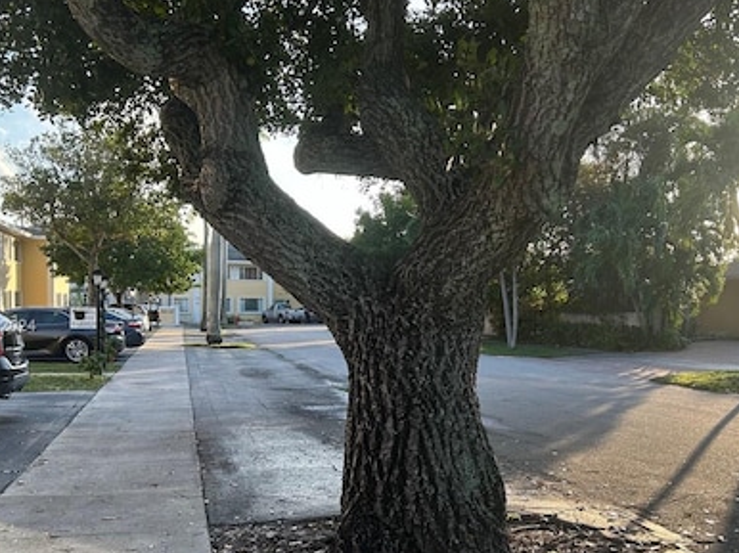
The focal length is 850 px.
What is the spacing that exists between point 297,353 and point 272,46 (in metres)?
23.8

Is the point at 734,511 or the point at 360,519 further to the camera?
the point at 734,511

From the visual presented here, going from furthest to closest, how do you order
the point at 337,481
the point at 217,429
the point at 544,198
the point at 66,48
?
1. the point at 217,429
2. the point at 337,481
3. the point at 66,48
4. the point at 544,198

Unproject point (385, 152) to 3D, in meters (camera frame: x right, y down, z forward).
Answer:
(0.10, -0.76, 5.26)

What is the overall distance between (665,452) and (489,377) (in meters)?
9.92

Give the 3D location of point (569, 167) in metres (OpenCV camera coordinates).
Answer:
(1.11, -0.60, 4.70)

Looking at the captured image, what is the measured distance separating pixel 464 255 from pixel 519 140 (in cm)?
68

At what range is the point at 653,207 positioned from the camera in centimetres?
2910

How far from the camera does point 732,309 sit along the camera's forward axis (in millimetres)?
36856

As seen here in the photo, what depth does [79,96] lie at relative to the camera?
6771 mm

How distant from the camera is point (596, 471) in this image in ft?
26.9

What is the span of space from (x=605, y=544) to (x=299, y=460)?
4.10m

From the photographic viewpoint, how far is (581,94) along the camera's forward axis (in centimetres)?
456

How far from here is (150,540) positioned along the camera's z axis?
18.5 ft

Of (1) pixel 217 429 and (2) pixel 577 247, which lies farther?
(2) pixel 577 247

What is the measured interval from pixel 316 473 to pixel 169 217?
2848cm

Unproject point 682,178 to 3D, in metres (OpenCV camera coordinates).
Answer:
(7.08, -2.20, 19.14)

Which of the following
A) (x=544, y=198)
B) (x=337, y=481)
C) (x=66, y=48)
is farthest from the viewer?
(x=337, y=481)

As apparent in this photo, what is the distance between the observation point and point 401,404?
485 cm

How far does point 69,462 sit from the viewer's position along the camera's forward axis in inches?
335

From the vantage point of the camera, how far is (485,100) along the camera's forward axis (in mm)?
4783

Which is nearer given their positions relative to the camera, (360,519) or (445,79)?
(360,519)

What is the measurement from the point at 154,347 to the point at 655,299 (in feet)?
60.6
